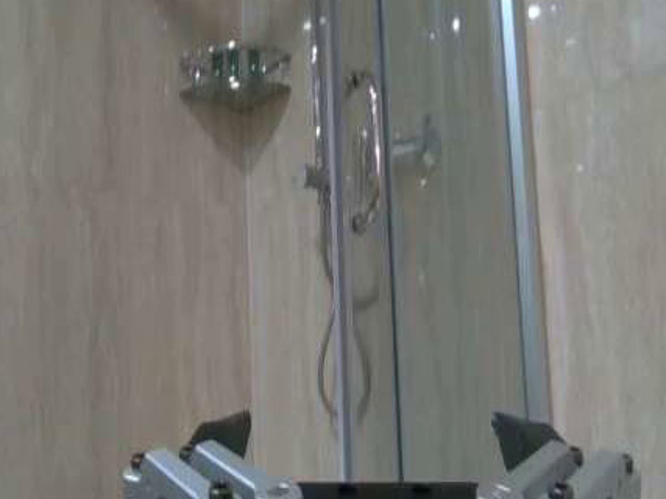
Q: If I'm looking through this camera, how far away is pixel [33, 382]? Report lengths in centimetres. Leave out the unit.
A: 112.2
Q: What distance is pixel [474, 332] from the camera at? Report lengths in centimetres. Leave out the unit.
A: 99.7
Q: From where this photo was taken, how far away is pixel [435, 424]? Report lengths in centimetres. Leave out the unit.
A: 105.2
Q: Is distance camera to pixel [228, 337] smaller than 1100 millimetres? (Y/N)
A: N.
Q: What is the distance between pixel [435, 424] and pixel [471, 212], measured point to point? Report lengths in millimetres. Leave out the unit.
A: 338
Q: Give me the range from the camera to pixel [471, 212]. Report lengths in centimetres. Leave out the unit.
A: 100.9
